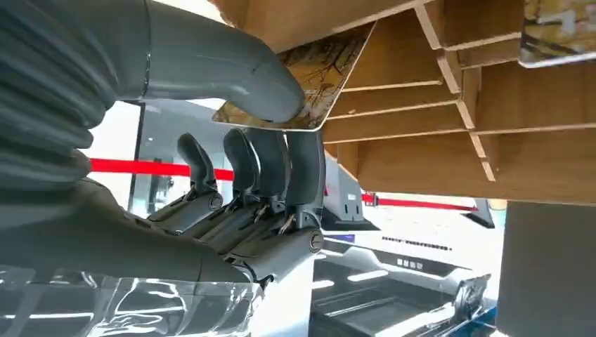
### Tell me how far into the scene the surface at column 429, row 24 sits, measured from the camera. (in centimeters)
Close to 10.7 cm.

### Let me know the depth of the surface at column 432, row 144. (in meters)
I'd estimate 0.212 m.

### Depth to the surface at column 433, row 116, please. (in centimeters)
Depth: 16.2 cm.

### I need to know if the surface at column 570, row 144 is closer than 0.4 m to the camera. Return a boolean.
True

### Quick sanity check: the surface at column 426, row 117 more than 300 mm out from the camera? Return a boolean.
False

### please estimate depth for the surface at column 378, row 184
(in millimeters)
About 233 mm from the camera.

